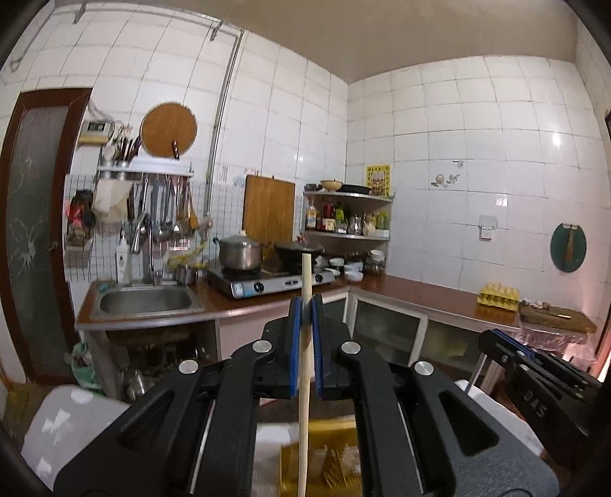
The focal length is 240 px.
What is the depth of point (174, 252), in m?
1.238
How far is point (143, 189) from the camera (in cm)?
104.4
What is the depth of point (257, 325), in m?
1.107
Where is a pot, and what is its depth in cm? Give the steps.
Location: (240, 252)
Edges: (218, 257), (262, 247)
Span in the image = √((262 − 218)² + (257 − 247)²) = 45 px
Actual span ≈ 24.2 cm
Distance = focal length × actual span / span in the image = 240 × 24.2 / 45 = 129.1 cm
